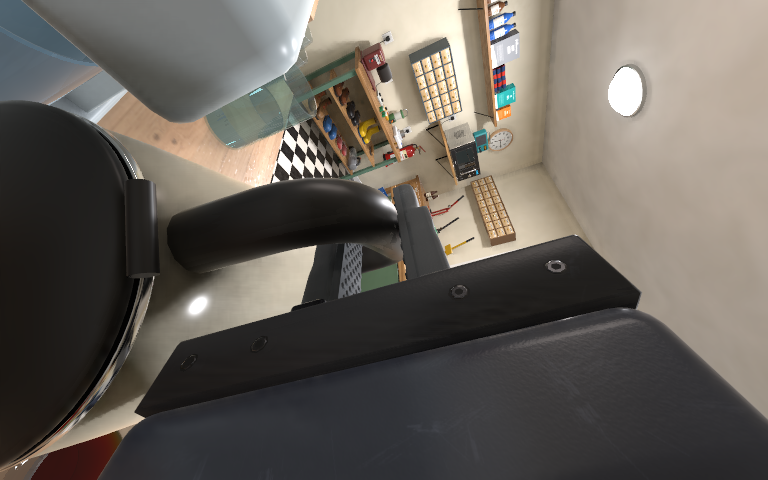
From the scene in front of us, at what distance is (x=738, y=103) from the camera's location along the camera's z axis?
1168 mm

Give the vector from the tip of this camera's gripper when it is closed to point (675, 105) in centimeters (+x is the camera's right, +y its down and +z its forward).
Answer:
(156.5, -70.3, 131.5)

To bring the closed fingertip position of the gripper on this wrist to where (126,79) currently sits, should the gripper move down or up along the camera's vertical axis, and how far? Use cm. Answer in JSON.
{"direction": "up", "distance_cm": 5.1}

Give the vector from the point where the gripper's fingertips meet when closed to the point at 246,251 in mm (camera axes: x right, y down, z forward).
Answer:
(-41, 21, -66)

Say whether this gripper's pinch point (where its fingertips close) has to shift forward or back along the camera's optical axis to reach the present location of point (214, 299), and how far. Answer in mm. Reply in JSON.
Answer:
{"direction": "back", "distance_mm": 50}

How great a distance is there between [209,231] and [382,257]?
0.440 feet

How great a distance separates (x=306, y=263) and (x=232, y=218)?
0.298 feet

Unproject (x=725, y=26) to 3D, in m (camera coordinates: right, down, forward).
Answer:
(1.412, -0.883, 1.135)

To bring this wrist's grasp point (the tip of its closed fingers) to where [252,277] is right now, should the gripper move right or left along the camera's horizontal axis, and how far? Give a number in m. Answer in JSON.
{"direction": "left", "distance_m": 0.056}

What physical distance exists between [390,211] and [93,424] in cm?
11.8

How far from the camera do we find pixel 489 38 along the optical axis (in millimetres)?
2303

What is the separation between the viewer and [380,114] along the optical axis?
2633 mm

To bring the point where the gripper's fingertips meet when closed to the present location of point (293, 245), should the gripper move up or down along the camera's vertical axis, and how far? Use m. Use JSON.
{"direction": "down", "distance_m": 0.019}

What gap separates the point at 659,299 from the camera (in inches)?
81.65

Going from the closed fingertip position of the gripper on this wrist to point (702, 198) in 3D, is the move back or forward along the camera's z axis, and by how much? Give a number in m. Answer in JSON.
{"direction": "forward", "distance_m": 1.313}

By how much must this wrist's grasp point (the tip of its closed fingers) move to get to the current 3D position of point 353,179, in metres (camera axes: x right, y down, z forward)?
(-0.408, -0.801, 3.555)

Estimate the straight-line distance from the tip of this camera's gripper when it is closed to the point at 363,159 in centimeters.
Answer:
355.6

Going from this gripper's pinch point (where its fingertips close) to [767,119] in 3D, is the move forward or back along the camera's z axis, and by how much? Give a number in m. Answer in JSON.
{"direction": "forward", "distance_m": 0.928}

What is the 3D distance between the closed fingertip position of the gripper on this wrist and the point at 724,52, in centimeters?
193.2

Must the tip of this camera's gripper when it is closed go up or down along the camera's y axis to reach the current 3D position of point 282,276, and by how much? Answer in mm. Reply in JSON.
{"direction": "down", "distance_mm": 37}
